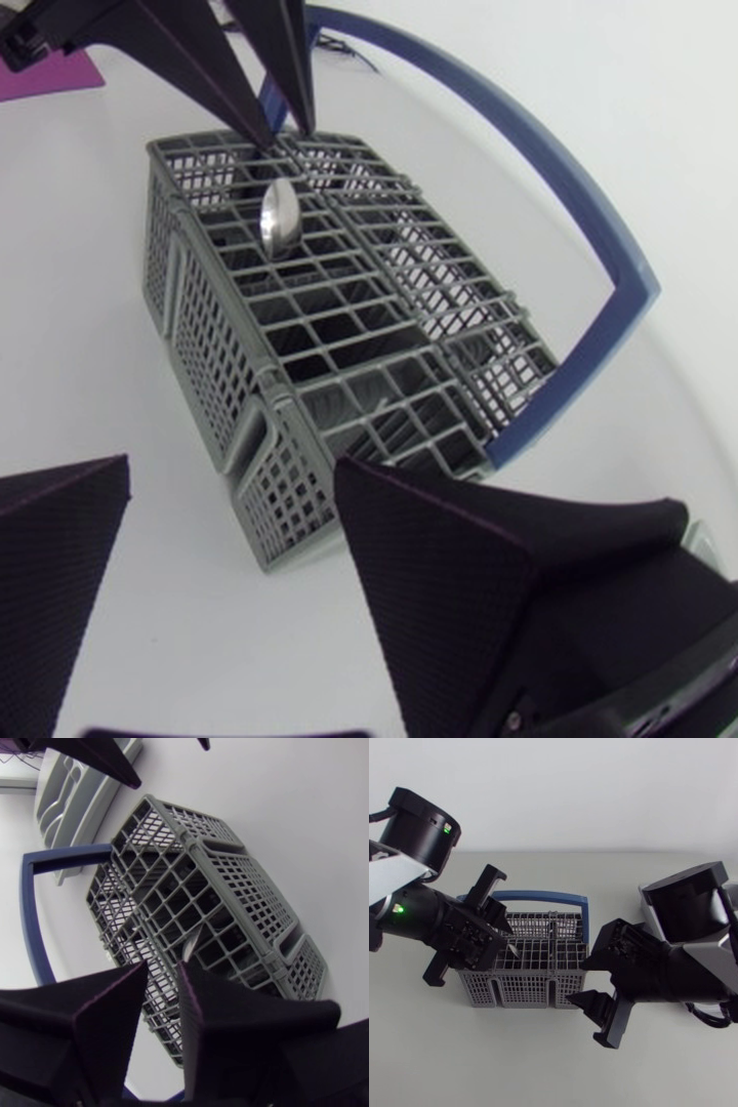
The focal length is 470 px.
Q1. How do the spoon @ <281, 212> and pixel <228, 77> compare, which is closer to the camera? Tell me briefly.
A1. Looks like pixel <228, 77>.

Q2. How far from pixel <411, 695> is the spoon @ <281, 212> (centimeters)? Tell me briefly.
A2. About 17.5 cm, straight-line.

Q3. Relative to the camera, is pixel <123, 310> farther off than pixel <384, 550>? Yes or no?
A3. yes

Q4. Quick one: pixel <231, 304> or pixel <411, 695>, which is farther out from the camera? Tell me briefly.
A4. That's pixel <231, 304>.

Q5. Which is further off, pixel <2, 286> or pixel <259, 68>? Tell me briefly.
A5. The farther one is pixel <259, 68>.

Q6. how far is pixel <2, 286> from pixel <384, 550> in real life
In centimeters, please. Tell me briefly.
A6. roughly 31.2 cm

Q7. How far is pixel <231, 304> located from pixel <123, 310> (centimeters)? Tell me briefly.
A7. Just about 15.7 cm.

